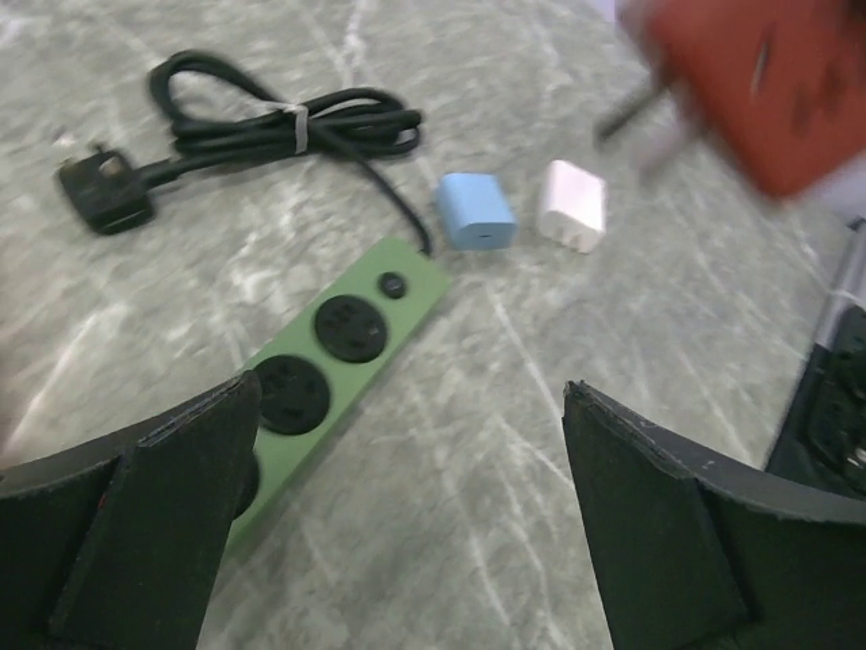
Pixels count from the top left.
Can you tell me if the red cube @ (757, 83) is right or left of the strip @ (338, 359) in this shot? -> right
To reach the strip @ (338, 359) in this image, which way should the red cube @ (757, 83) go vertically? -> down
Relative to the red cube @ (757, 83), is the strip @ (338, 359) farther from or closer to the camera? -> farther
